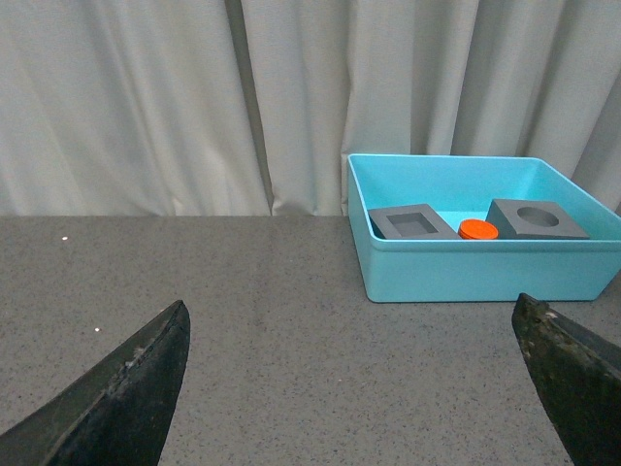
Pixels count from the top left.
Prompt: I'm trying to figure out if point (478, 265) or point (159, 342) is closer to the camera. Which?
A: point (478, 265)
B: point (159, 342)
Response: B

Prompt: What is the Euclidean distance between point (191, 60) and point (343, 440)?
A: 19.3 inches
B: 10.4 inches
Response: A

Prompt: From the camera, how far is point (354, 106)?
A: 33.3 inches
B: 21.8 inches
Response: B

Prompt: Which is closest to the camera between point (343, 440) and point (191, 60)?
A: point (191, 60)
B: point (343, 440)
Response: B

